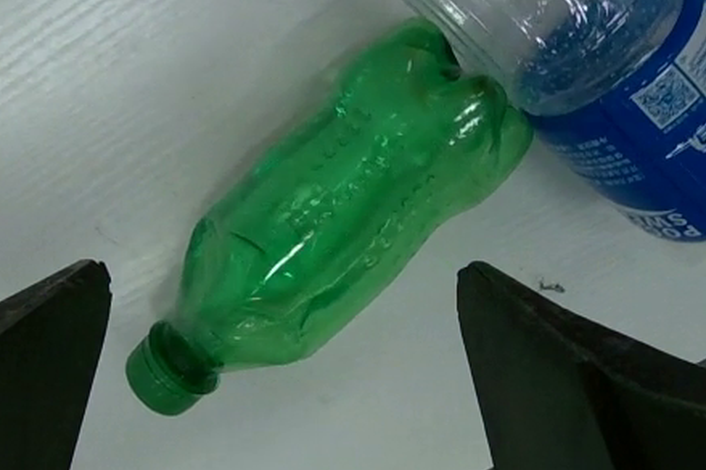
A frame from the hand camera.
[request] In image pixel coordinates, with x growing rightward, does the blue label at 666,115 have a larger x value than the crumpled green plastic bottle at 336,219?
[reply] yes
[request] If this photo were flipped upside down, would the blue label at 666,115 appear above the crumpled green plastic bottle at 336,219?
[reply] no
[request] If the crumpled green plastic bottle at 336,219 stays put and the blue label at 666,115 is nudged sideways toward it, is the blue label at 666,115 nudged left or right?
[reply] left
